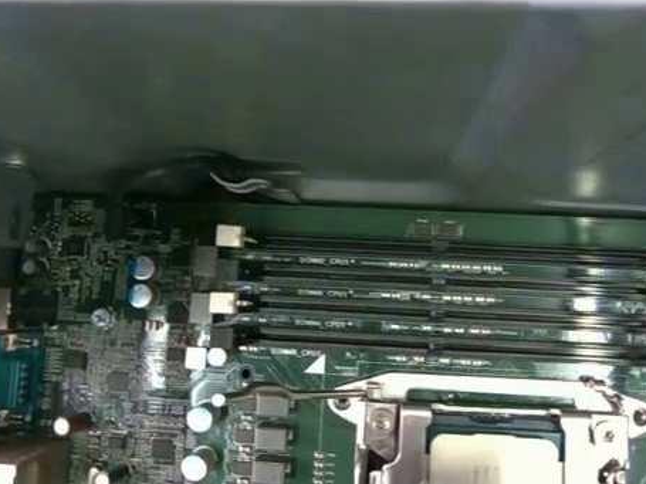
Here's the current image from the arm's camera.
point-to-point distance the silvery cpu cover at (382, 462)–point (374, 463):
0.003 meters
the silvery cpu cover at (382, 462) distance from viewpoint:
0.174 meters
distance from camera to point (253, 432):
0.180 meters
